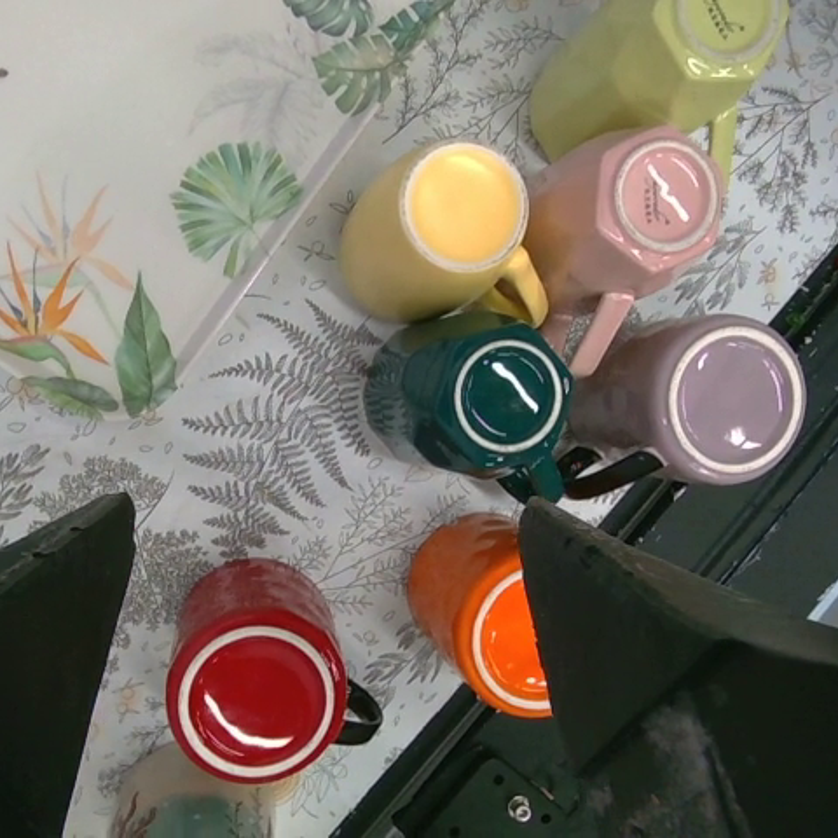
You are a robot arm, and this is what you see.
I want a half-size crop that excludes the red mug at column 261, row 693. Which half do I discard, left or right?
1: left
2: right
1
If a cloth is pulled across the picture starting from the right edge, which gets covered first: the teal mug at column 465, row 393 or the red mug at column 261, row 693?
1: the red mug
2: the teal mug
2
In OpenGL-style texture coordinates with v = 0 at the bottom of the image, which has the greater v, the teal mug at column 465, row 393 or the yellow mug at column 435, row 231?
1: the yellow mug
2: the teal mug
1
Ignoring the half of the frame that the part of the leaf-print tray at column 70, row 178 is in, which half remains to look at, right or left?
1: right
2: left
1
